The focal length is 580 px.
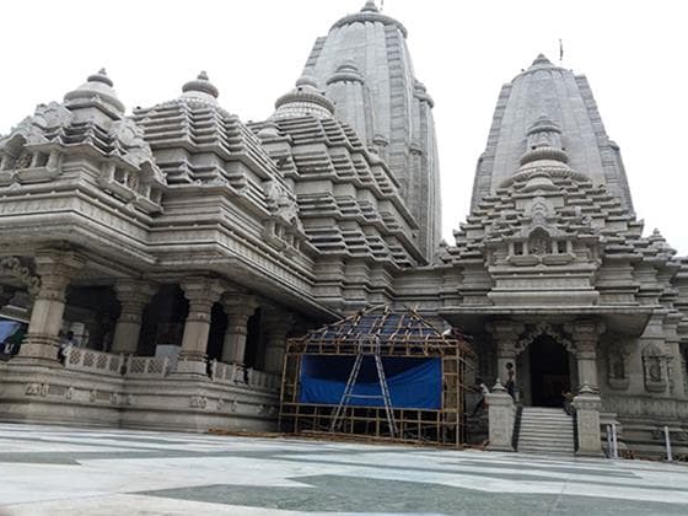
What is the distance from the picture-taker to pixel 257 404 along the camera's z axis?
62.4 feet

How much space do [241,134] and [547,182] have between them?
14247 mm

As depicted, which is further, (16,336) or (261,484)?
(16,336)

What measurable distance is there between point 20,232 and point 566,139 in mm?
32039

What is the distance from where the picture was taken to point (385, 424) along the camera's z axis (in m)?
19.2

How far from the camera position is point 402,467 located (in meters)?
5.72

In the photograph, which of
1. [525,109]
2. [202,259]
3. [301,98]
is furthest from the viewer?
[525,109]

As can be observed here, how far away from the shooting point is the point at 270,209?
21.4m

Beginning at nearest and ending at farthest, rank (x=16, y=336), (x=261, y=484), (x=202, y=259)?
(x=261, y=484)
(x=202, y=259)
(x=16, y=336)

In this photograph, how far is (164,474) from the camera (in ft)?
11.4

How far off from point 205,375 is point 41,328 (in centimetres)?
461

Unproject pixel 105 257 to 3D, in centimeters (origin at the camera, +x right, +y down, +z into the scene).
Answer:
(-683, -2, 1629)

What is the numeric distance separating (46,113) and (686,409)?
79.6 ft

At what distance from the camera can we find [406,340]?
59.5 ft

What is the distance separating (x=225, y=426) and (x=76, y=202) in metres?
7.62

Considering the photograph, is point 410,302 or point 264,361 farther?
point 410,302

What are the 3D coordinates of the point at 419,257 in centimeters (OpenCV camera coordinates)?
(439, -4, 3381)

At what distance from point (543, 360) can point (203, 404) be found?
52.4ft

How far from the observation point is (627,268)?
77.3 ft

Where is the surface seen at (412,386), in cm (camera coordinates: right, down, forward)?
(212, 400, 1806)

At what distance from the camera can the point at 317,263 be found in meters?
25.3

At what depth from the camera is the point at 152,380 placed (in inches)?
647

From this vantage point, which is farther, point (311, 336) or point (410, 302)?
point (410, 302)
